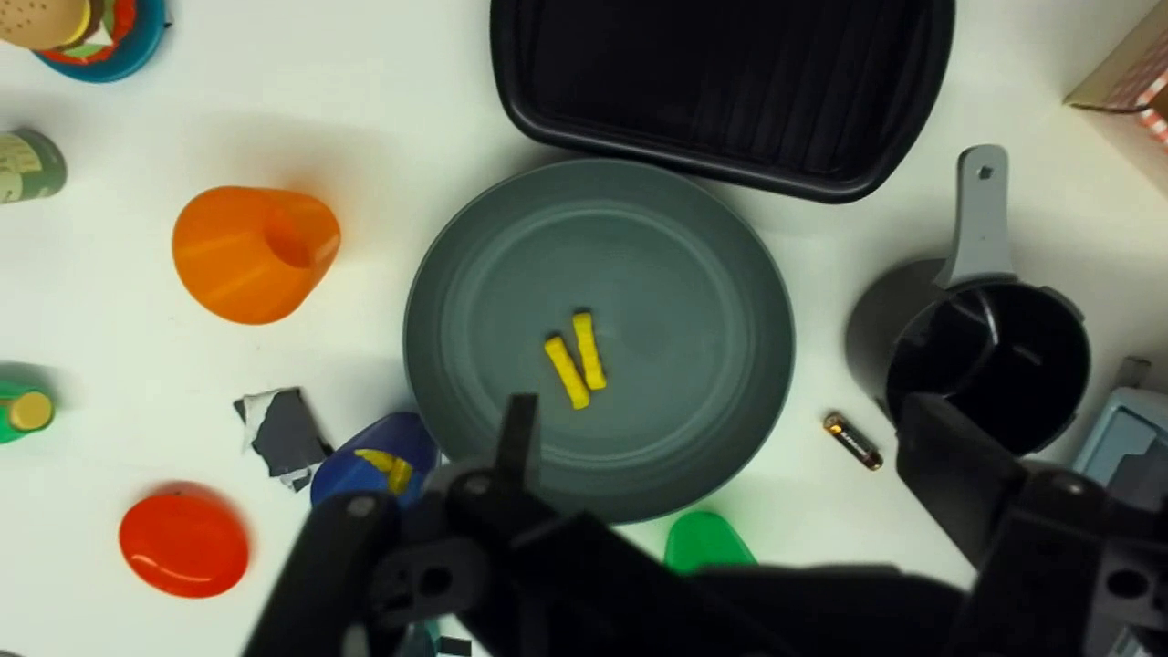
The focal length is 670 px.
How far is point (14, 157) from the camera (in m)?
0.395
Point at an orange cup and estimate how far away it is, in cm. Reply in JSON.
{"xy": [251, 251], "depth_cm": 42.7}
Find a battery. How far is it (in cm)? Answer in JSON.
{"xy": [853, 441], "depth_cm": 46.3}
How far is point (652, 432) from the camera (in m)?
0.471
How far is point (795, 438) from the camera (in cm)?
47.6
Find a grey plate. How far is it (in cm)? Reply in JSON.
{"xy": [657, 275], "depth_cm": 43.5}
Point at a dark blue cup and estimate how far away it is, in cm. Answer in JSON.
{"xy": [351, 461], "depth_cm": 40.8}
